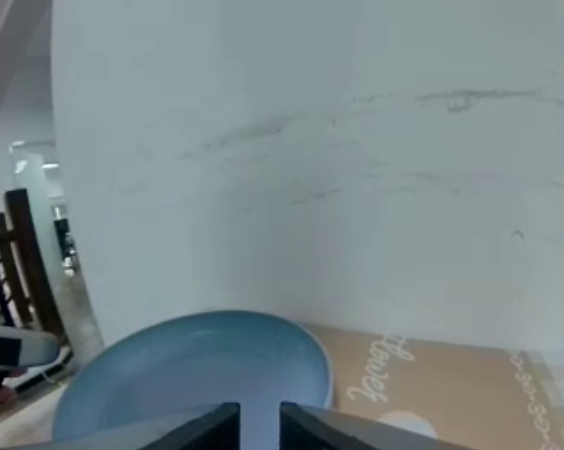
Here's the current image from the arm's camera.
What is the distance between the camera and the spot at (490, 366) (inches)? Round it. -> ~9 inches
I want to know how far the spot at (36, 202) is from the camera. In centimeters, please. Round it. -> ~320 centimeters
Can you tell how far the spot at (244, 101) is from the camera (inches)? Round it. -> ~15 inches
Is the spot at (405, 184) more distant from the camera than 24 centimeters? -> yes
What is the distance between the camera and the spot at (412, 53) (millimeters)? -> ~275 millimeters
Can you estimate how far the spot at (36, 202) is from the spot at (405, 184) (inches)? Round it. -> ~191 inches
